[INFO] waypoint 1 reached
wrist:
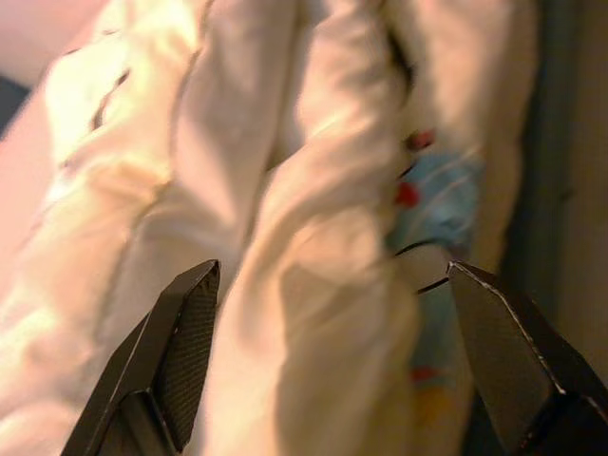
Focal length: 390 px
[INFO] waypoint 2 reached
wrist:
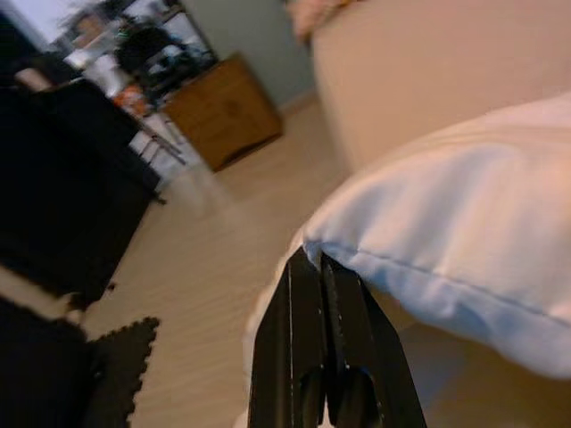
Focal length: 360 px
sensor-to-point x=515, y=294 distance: 6.8 cm
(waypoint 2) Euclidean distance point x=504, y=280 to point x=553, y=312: 0.9 cm
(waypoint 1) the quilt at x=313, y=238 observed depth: 14.5 cm
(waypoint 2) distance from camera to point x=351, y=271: 8.3 cm
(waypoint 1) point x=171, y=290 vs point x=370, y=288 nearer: Point x=171, y=290
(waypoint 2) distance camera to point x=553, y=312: 6.5 cm
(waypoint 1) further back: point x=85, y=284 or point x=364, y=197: Point x=364, y=197
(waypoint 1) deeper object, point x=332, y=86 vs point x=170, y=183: Point x=332, y=86
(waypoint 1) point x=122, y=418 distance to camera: 6.4 cm
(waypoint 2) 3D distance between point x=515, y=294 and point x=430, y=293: 1.5 cm
